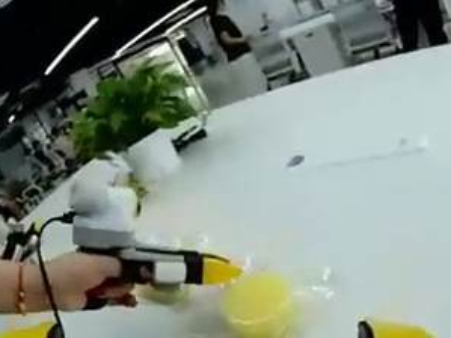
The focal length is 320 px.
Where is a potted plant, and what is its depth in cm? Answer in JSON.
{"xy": [133, 110], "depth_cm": 80.6}
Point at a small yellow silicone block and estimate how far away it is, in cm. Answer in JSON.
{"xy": [257, 302], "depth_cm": 30.0}
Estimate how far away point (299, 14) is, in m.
5.03
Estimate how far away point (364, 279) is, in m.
0.29
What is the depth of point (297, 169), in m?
0.56
